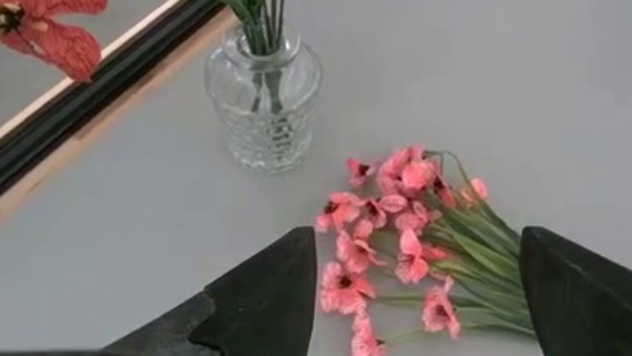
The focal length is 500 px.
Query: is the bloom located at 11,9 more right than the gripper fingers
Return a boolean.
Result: false
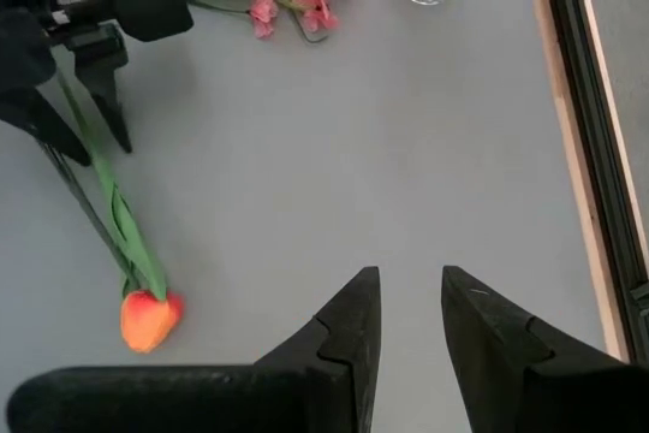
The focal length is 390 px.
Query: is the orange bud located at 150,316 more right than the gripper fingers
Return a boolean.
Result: false
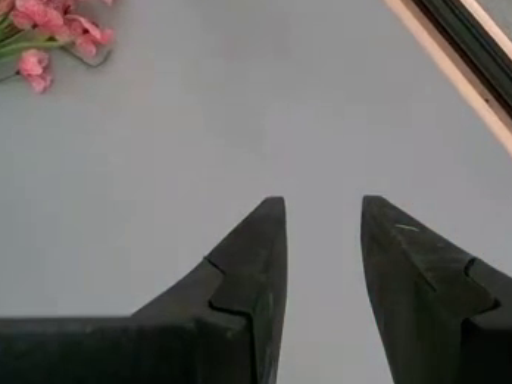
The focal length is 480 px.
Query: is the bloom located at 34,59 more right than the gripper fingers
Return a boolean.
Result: false
